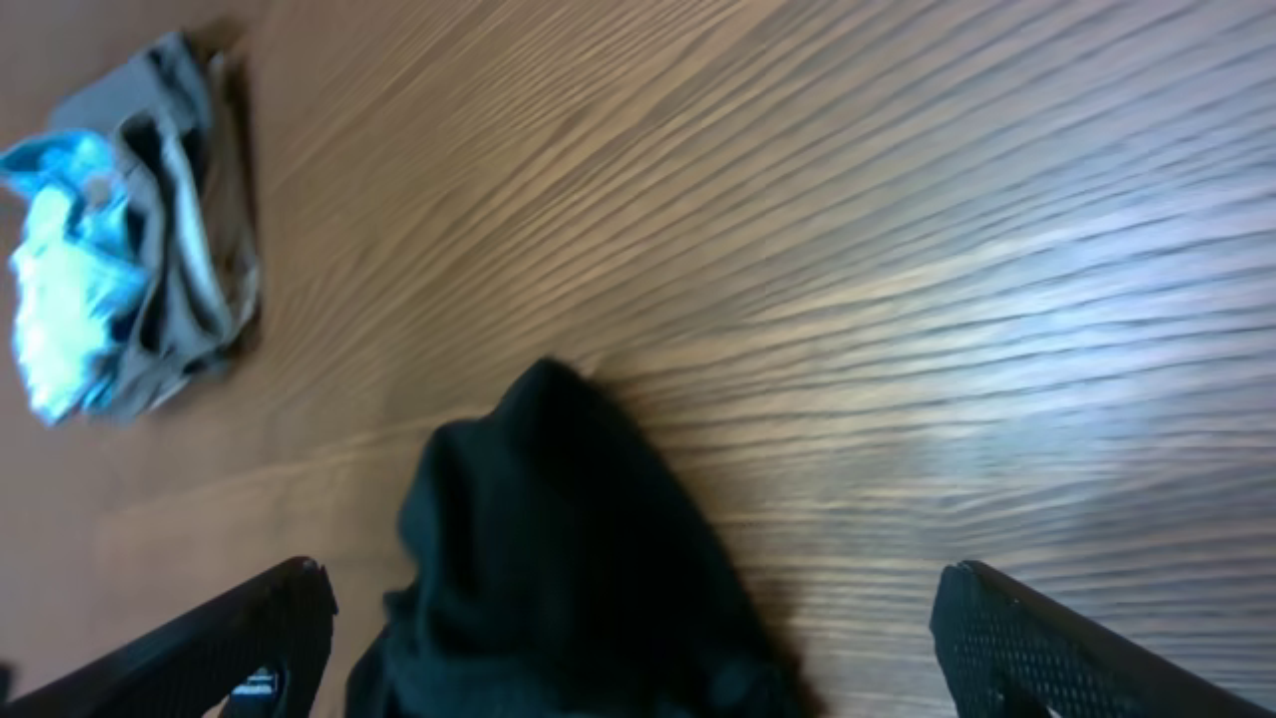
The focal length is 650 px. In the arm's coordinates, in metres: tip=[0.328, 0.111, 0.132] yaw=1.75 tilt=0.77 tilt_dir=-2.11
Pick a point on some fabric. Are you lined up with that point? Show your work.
Fabric: pixel (573, 609)
Going straight down, the gripper lands at: (893, 483)
Offset right in the image: about -0.099 m
Offset up in the image: about -0.048 m
Image right, in the arm's axes = (cos(yaw), sin(yaw)) = (cos(1.75), sin(1.75)) = (-0.178, 0.984)
Image up, in the arm's axes = (-sin(yaw), cos(yaw)) = (-0.984, -0.178)
Move = offset right * image right + offset up * image up = -0.099 * (-0.178, 0.984) + (-0.048) * (-0.984, -0.178) = (0.065, -0.089) m
Target = tip + move = (0.328, 0.111) + (0.065, -0.089) = (0.393, 0.022) m
Length of the move = sqrt(0.065^2 + (-0.089)^2) = 0.110 m
Lined up (within 0.02 m)? 0.110 >= 0.02, so no
